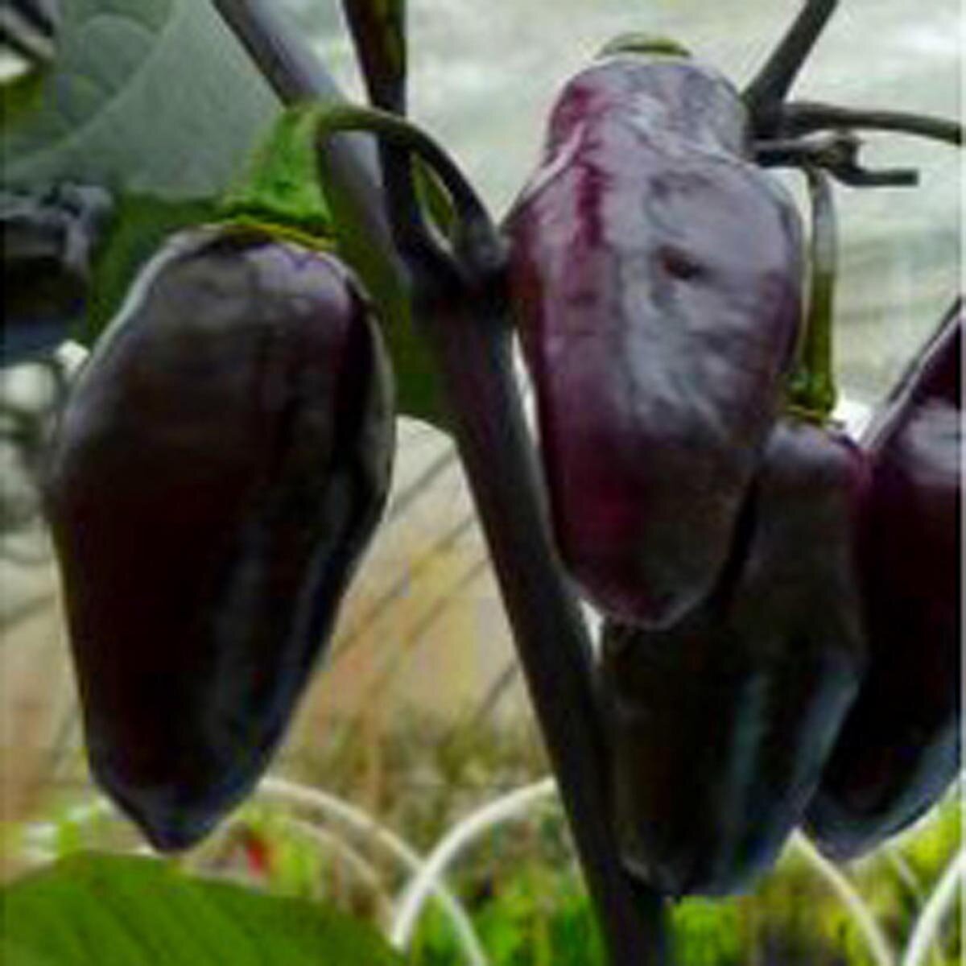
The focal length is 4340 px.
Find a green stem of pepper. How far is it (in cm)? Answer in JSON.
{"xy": [819, 311], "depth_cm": 46.9}
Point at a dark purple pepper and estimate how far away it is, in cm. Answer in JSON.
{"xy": [216, 513], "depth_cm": 42.1}
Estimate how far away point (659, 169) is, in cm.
42.9
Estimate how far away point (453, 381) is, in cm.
44.4
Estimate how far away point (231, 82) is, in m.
0.506
